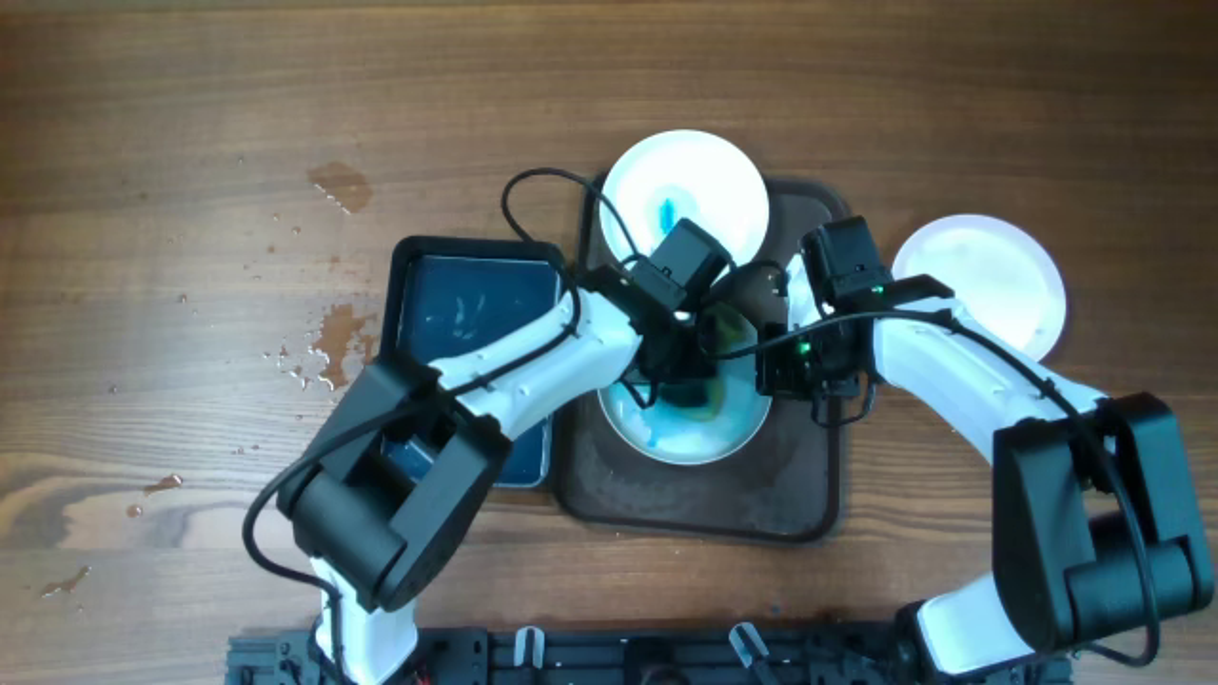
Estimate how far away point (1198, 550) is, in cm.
45.4
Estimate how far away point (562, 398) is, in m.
0.575
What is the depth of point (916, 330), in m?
0.602
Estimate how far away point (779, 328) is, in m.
0.826
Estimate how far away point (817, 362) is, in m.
0.778
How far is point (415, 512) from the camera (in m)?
0.466
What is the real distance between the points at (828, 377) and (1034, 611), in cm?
33.6
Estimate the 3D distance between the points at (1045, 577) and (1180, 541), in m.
0.079
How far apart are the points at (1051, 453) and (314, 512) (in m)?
0.397
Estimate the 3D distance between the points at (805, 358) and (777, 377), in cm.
3.5
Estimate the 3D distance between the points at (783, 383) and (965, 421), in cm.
27.2
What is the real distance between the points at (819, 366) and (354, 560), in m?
0.455
